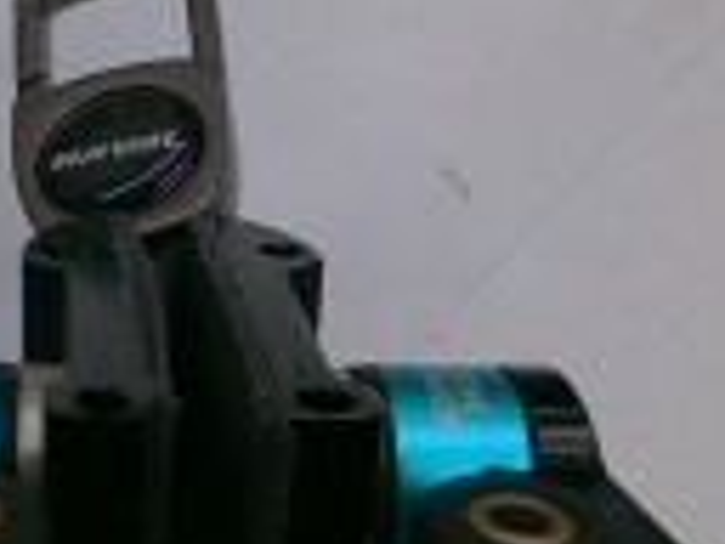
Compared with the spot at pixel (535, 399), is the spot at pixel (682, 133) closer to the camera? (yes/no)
No.
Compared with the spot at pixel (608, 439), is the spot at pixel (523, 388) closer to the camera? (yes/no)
Yes.
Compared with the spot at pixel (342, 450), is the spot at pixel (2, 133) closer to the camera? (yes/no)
No.
